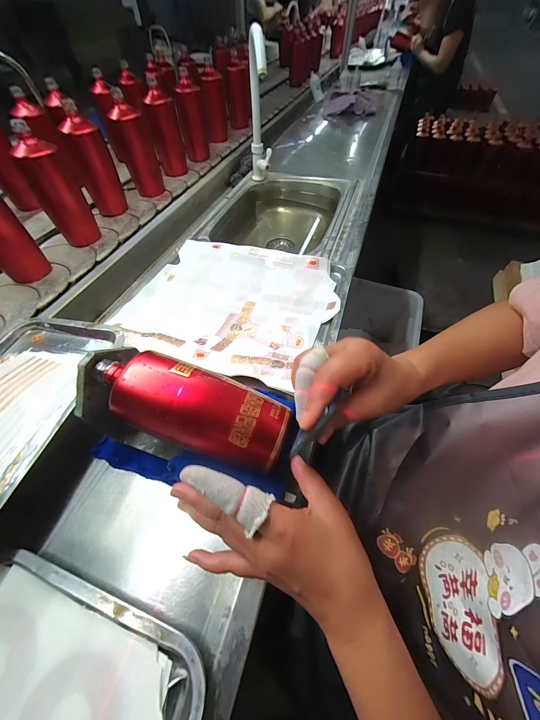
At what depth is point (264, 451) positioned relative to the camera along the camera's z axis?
9.98 inches

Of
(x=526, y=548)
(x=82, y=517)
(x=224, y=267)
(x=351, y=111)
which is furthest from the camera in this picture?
(x=351, y=111)

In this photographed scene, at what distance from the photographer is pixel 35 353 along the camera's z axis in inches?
15.54

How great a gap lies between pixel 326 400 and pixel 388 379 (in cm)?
6.4

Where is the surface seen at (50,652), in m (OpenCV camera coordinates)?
(-0.195, 0.260, 0.235)

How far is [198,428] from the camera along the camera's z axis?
253 mm

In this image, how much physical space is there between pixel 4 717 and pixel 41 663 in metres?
0.035

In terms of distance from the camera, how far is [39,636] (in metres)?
0.242

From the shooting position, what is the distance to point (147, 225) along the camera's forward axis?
641 millimetres

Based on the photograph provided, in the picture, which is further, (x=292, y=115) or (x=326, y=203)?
(x=292, y=115)

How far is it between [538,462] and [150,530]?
358 mm

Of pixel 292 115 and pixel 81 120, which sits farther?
pixel 292 115

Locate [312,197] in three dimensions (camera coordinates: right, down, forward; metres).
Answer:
(0.137, -0.531, 0.864)

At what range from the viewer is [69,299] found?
1.622ft

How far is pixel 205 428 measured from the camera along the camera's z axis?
254mm

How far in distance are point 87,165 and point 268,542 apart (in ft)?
2.795

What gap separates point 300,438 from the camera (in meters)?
0.219

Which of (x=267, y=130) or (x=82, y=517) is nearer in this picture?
(x=82, y=517)

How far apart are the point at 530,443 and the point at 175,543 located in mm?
334

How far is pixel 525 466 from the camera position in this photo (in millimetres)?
180

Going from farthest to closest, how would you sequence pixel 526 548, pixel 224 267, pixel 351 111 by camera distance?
1. pixel 351 111
2. pixel 224 267
3. pixel 526 548

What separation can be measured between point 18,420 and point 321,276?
516mm

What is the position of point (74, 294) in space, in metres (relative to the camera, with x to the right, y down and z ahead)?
(-0.372, -0.124, 0.502)
